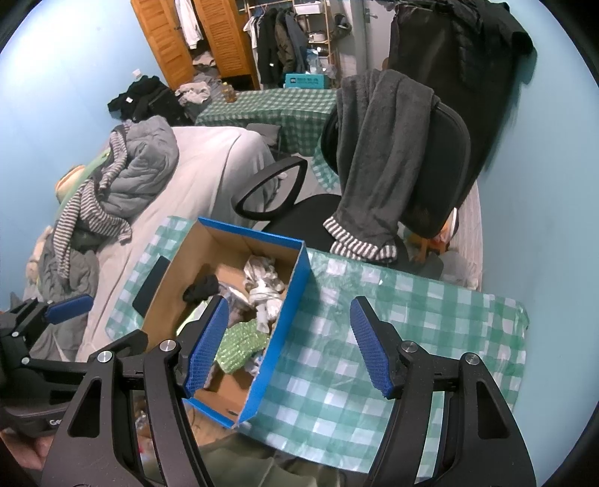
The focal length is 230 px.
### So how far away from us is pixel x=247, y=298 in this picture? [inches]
17.2 inches

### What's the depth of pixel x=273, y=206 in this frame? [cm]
145.4 centimetres

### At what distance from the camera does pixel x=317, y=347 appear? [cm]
37.5 centimetres

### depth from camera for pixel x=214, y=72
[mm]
1930 millimetres

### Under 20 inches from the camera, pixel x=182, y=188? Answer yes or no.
no

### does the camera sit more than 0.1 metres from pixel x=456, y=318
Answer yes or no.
yes

